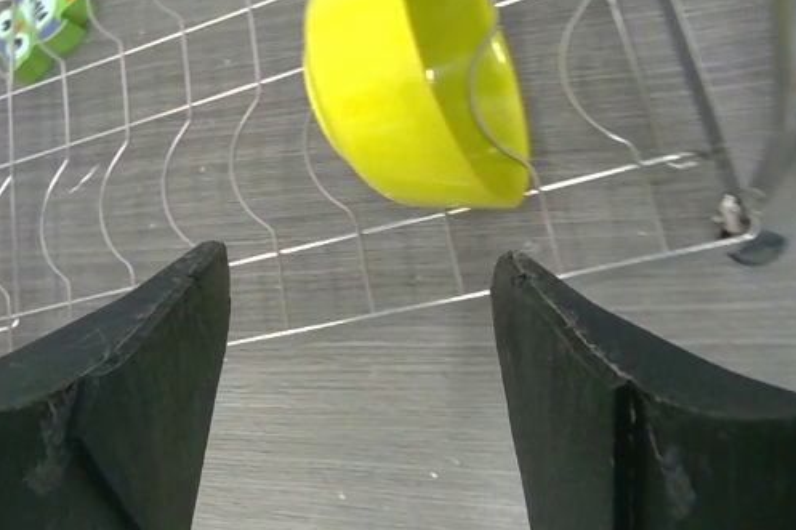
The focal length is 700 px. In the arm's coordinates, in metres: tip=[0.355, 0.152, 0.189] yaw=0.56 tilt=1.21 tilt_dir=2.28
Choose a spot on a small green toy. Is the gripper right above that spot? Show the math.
Small green toy: pixel (39, 21)
Where the gripper would land: (508, 334)
Offset right in the picture ≈ -0.275 m
Offset up in the picture ≈ 0.197 m
Picture right, in the arm's axes = (cos(yaw), sin(yaw)) = (cos(0.56), sin(0.56)) = (0.847, 0.531)
Picture up, in the arm's axes = (-sin(yaw), cos(yaw)) = (-0.531, 0.847)
Move = offset right × picture right + offset up × picture up = -0.275 × (0.847, 0.531) + 0.197 × (-0.531, 0.847) = (-0.338, 0.021) m
Goal = tip + move = (0.355, 0.152) + (-0.338, 0.021) = (0.017, 0.173) m
Length of the move = √((-0.338)² + 0.021²) = 0.339 m
Lined up (within 0.02 m)? 0.339 ≥ 0.02, so no
